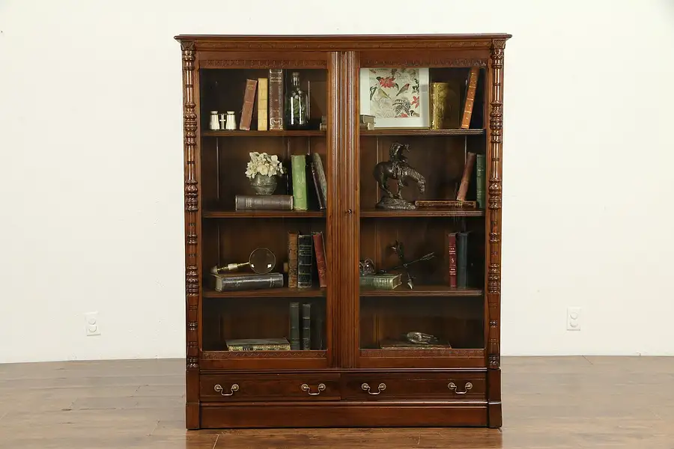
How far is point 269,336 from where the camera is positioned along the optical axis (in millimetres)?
3064

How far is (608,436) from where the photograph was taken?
9.50 ft

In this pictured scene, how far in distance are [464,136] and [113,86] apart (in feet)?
6.52

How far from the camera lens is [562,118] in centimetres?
399

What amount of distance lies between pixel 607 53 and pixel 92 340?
3228 millimetres

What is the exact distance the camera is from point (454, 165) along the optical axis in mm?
3035

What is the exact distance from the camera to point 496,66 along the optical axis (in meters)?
2.91

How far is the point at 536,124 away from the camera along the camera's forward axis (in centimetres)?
399

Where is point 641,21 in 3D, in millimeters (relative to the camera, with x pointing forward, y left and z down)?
(3949, -1651, -1102)

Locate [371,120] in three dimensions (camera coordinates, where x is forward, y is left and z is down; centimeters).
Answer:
(299, -14, -43)

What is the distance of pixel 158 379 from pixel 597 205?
8.31 feet

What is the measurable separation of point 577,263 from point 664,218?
1.78 ft

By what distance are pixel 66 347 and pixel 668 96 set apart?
358 centimetres

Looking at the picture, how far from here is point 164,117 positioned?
12.9ft

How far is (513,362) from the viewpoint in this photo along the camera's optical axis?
156 inches

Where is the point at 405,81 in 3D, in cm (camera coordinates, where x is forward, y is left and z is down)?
(299, -28, -59)

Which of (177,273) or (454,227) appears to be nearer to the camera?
(454,227)

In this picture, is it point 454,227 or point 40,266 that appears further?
point 40,266

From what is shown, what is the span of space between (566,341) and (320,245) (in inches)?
71.7

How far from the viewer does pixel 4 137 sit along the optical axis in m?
3.90
